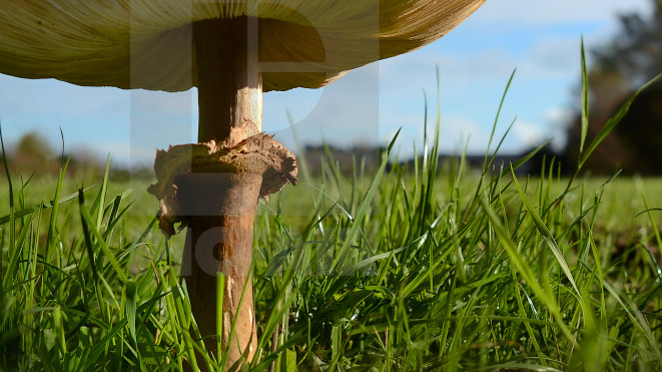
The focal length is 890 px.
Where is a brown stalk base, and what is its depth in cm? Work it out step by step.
Pixel: (224, 186)
Edges: (224, 364), (227, 20)
Size in pixels = sqrt((227 - 224)^2 + (364 - 20)^2) = 344 px
Physical size: about 9.0 cm
Distance = focal length * physical size / size in pixels = 890 * 9.0 / 344 = 23.3 cm
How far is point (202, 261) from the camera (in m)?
0.23
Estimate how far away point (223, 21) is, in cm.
24.2
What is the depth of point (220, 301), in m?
0.23
